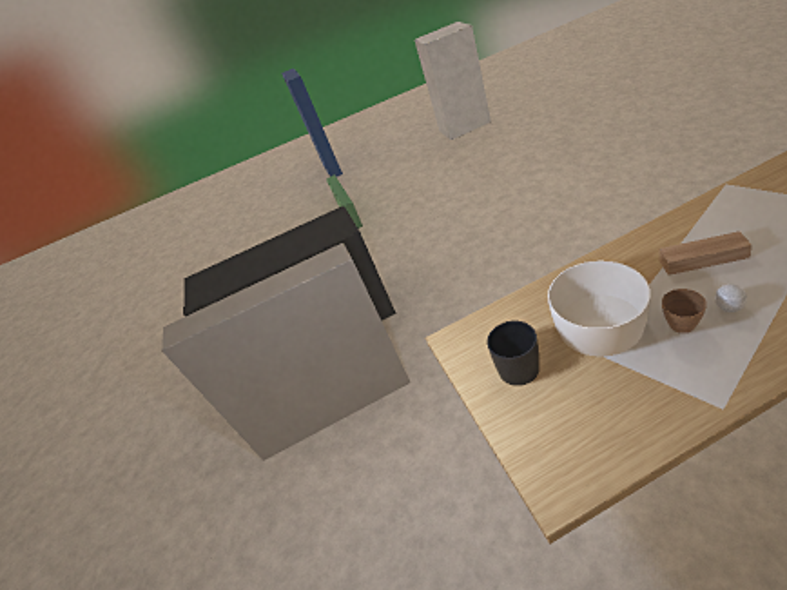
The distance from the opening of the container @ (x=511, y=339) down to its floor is 9.2cm.
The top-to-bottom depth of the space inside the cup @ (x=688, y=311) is 6.2cm.
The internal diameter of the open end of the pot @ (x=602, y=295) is 19.5cm.
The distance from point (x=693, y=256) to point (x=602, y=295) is 21.3cm.
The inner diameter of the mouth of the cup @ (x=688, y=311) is 7.7cm.
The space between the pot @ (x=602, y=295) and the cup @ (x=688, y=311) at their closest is 2.3cm.
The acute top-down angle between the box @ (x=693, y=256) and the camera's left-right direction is 2 deg.
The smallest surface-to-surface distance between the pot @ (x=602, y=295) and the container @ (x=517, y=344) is 5.7cm.
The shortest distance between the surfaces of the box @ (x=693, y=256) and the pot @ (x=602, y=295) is 11.5cm.
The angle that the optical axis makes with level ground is 39 deg.
